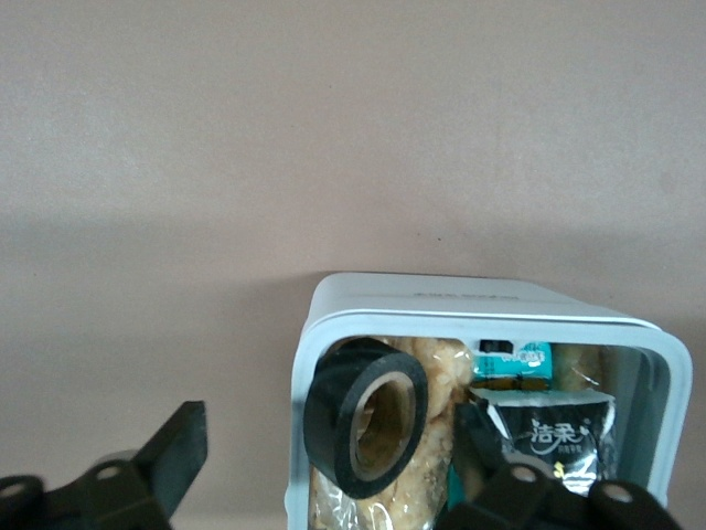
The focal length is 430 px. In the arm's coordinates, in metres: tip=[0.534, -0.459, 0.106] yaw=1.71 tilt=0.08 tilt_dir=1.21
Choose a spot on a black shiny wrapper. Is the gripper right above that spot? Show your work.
Black shiny wrapper: at (552, 433)
Where the gripper would land: (329, 431)
Error right in the picture ≈ 0.084 m
Error up in the picture ≈ -0.001 m
Picture right, in the arm's axes = (cos(yaw), sin(yaw)) = (cos(1.71), sin(1.71)) = (-0.139, 0.990)
Picture up, in the arm's axes = (-sin(yaw), cos(yaw)) = (-0.990, -0.139)
Move = error right × picture right + error up × picture up = 0.084 × (-0.139, 0.990) + (-0.001) × (-0.990, -0.139) = (-0.011, 0.083) m
Target = tip + move = (0.534, -0.459) + (-0.011, 0.083) = (0.523, -0.376) m
Distance to move = √((-0.011)² + 0.083²) = 0.084 m
Lined up (within 0.02 m)? 0.084 ≥ 0.02, so no
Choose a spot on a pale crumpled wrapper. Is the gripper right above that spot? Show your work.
Pale crumpled wrapper: at (436, 381)
Where the gripper would land: (329, 431)
Error right in the picture ≈ 0.045 m
Error up in the picture ≈ 0.015 m
Picture right, in the arm's axes = (cos(yaw), sin(yaw)) = (cos(1.71), sin(1.71)) = (-0.139, 0.990)
Picture up, in the arm's axes = (-sin(yaw), cos(yaw)) = (-0.990, -0.139)
Move = error right × picture right + error up × picture up = 0.045 × (-0.139, 0.990) + 0.015 × (-0.990, -0.139) = (-0.021, 0.042) m
Target = tip + move = (0.534, -0.459) + (-0.021, 0.042) = (0.513, -0.417) m
Distance to move = √((-0.021)² + 0.042²) = 0.047 m
Lined up (within 0.02 m)? 0.047 ≥ 0.02, so no
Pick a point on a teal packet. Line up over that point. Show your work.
Teal packet: at (516, 359)
Where the gripper would land: (329, 431)
Error right in the picture ≈ 0.082 m
Error up in the picture ≈ 0.019 m
Picture right, in the arm's axes = (cos(yaw), sin(yaw)) = (cos(1.71), sin(1.71)) = (-0.139, 0.990)
Picture up, in the arm's axes = (-sin(yaw), cos(yaw)) = (-0.990, -0.139)
Move = error right × picture right + error up × picture up = 0.082 × (-0.139, 0.990) + 0.019 × (-0.990, -0.139) = (-0.030, 0.079) m
Target = tip + move = (0.534, -0.459) + (-0.030, 0.079) = (0.504, -0.380) m
Distance to move = √((-0.030)² + 0.079²) = 0.085 m
Already lined up (within 0.02 m)? 0.085 ≥ 0.02, so no
